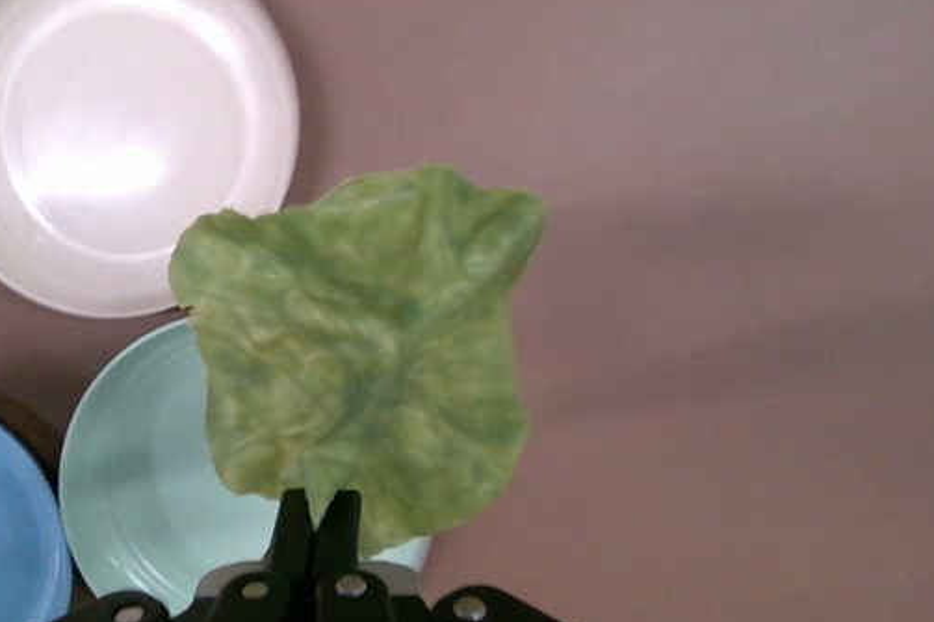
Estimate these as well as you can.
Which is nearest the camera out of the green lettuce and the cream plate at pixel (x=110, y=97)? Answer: green lettuce
